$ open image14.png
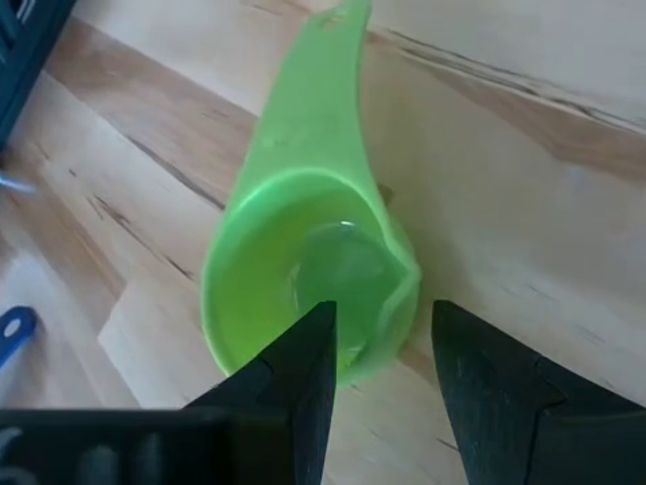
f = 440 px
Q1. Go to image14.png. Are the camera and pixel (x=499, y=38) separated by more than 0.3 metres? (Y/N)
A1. N

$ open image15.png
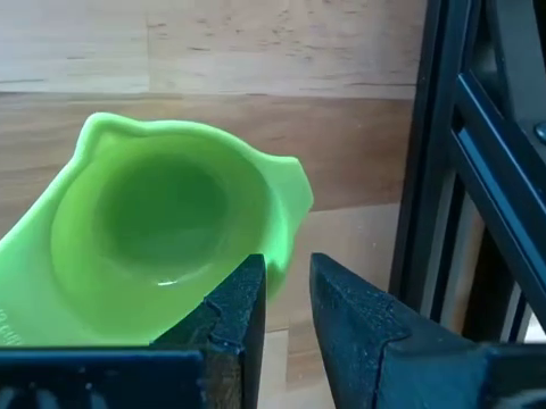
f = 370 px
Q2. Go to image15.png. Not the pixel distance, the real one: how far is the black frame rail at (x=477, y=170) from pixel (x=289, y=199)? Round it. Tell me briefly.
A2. I get 0.07 metres.

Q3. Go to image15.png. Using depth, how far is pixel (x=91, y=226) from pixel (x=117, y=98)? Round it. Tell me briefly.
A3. It's about 0.04 metres.

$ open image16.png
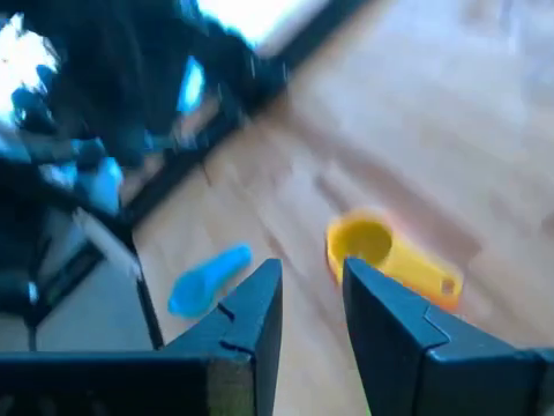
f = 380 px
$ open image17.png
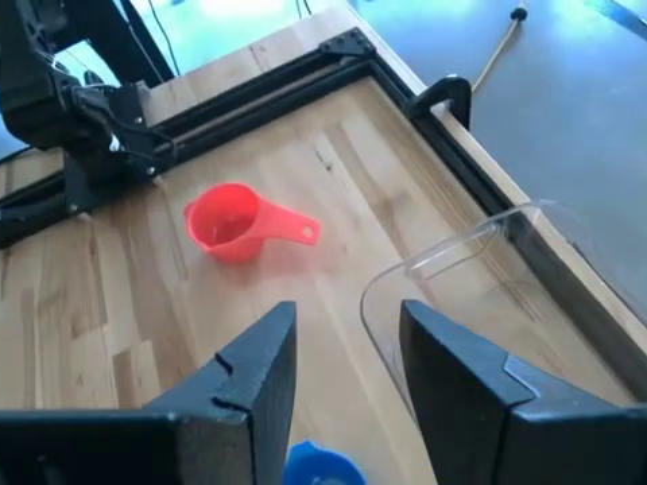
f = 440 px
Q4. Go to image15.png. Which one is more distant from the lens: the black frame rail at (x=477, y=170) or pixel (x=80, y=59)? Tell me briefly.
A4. The black frame rail at (x=477, y=170) is more distant.

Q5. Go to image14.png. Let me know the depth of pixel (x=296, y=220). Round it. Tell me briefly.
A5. 0.14 metres.

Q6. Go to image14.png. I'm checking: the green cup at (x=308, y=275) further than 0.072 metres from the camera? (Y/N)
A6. Y

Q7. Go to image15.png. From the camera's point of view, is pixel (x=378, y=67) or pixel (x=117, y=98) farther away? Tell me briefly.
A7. Pixel (x=378, y=67).

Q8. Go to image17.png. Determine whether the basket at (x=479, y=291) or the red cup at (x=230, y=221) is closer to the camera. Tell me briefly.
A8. The basket is nearer.

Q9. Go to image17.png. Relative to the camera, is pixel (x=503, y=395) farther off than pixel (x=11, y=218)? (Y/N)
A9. N

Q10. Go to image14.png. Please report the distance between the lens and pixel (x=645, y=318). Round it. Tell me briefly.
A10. 0.10 metres or so.

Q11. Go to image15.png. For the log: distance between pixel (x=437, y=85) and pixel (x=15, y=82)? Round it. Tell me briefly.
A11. Looks like 0.15 metres.

